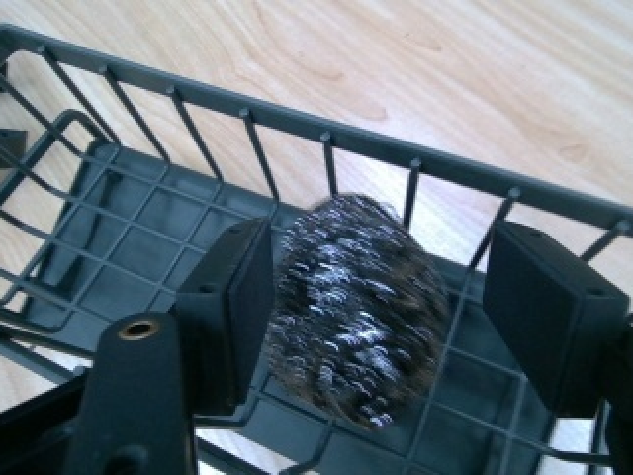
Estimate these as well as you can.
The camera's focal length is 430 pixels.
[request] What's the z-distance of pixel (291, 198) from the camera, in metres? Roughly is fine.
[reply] 0.23 metres.
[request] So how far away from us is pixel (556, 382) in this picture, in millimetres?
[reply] 73 millimetres.
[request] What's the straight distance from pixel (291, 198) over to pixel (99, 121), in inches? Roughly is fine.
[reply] 4 inches.
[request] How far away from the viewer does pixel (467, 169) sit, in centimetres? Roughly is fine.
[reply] 11 centimetres.
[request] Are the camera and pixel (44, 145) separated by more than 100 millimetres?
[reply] Yes.
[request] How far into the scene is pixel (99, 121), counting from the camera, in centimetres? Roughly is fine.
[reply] 19 centimetres.
